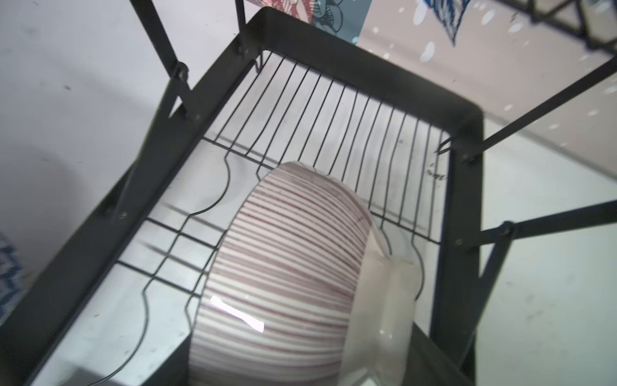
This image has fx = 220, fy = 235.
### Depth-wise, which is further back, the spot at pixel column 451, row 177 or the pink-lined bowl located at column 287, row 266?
The spot at pixel column 451, row 177

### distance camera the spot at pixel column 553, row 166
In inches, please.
13.3 inches

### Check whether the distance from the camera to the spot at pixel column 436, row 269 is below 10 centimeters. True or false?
False

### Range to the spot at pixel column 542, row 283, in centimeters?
26.3 centimeters

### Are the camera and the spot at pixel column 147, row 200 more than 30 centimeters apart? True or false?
False

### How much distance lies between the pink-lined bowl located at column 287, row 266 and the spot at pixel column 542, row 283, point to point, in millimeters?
363 millimeters

